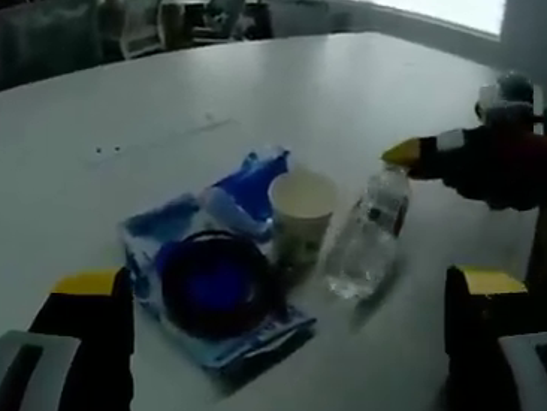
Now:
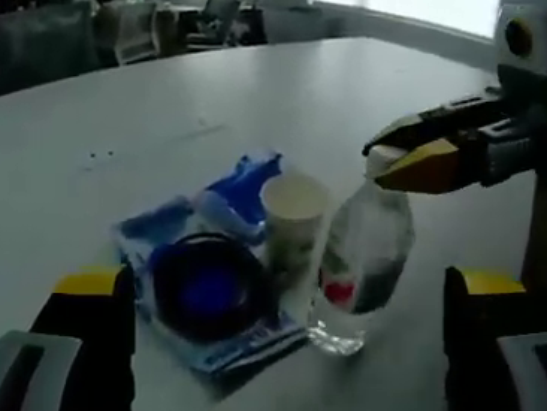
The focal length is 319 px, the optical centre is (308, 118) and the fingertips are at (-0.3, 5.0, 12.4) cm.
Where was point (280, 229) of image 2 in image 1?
[288, 227]
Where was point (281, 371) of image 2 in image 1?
[291, 364]
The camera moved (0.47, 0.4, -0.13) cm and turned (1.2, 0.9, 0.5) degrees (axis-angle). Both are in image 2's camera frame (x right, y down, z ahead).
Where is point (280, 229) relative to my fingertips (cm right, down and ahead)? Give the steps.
In image 1: (288, 227)
Lens distortion: small
Corrected for the turn = (288, 227) rotated by (-1.2, -0.9, -0.5) degrees = (284, 235)
Disparity in y = 235 - 229 = 6 px, too small to triangulate
Depth by eye ≈ 29.0 cm
Right of the camera ≈ -2.6 cm
Down from the camera ≈ 10.6 cm
Offset = (right, down, depth) - fingertips = (-2.6, 10.6, 29.0) - (-0.3, 5.0, 12.4) = (-2.3, 5.6, 16.6) cm
Between the fingers? no
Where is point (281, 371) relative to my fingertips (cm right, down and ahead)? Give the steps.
In image 1: (291, 364)
Lens distortion: too large to triangulate
Depth by eye ≈ 20.1 cm
Right of the camera ≈ -2.2 cm
Down from the camera ≈ 20.9 cm
Offset = (right, down, depth) - fingertips = (-2.2, 20.9, 20.1) - (-0.3, 5.0, 12.4) = (-1.9, 15.9, 7.7) cm
Between the fingers? no
